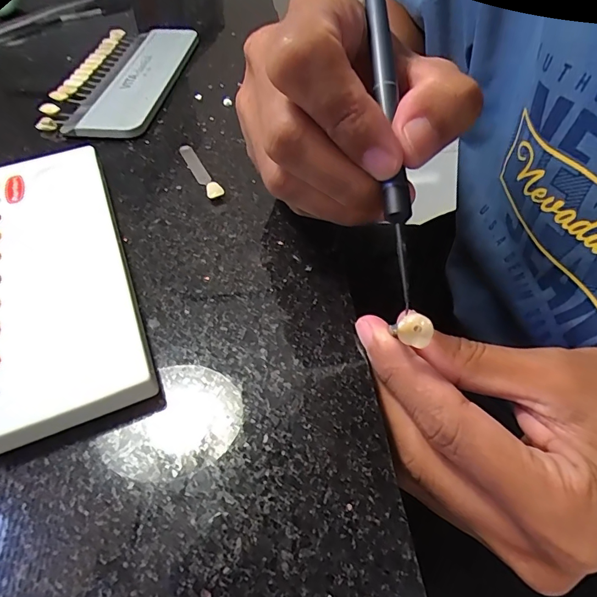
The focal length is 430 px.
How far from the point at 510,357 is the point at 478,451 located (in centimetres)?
4.2

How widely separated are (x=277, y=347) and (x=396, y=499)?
6.4 centimetres

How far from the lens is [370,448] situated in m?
0.135

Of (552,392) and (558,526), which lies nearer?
(558,526)

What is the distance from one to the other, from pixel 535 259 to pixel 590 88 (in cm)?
10.1

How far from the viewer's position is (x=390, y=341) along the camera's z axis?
0.479ft

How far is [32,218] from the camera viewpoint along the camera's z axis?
0.208 meters

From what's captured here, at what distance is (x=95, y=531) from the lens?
0.122 meters

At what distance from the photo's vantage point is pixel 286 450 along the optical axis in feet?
0.444

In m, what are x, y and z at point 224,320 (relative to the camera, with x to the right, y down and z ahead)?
(-0.029, 0.009, 0.168)

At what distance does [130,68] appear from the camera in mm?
300

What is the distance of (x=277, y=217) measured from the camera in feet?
0.673

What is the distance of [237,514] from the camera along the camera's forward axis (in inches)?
4.88

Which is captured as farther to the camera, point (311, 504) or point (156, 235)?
point (156, 235)

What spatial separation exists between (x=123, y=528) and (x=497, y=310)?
0.266 meters

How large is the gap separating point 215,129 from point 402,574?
0.780 ft

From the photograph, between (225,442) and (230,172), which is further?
(230,172)

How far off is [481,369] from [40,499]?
5.75 inches

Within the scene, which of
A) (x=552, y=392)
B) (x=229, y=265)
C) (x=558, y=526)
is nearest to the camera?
(x=558, y=526)

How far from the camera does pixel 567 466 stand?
0.409ft

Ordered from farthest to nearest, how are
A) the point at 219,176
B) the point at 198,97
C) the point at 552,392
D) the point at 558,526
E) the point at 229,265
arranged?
the point at 198,97 → the point at 219,176 → the point at 229,265 → the point at 552,392 → the point at 558,526

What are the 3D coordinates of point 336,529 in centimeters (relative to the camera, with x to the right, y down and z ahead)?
(1.1, 6.4, 12.1)

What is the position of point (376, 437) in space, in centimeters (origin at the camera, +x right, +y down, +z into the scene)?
(2.5, 4.4, 13.7)
